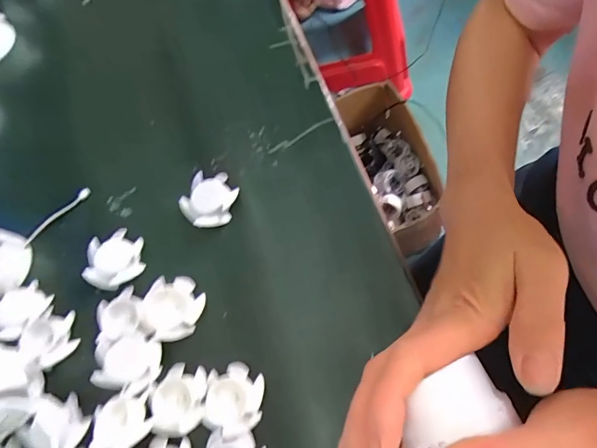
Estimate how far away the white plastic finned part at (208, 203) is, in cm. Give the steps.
Edges: (179, 199), (236, 199)
True size ≈ 4.4 cm
Apparent size = 236 - 179 = 57 px
Focal length ≈ 400 px
Depth = focal length * true size / apparent size = 400 * 4.4 / 57 = 30.9 cm
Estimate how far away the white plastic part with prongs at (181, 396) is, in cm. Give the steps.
Edges: (178, 363), (178, 437)
True size ≈ 4.9 cm
Apparent size = 437 - 363 = 74 px
Depth = focal length * true size / apparent size = 400 * 4.9 / 74 = 26.5 cm
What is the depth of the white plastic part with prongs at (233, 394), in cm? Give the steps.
Edges: (233, 362), (233, 434)
True size ≈ 4.7 cm
Apparent size = 434 - 362 = 72 px
Depth = focal length * true size / apparent size = 400 * 4.7 / 72 = 26.1 cm
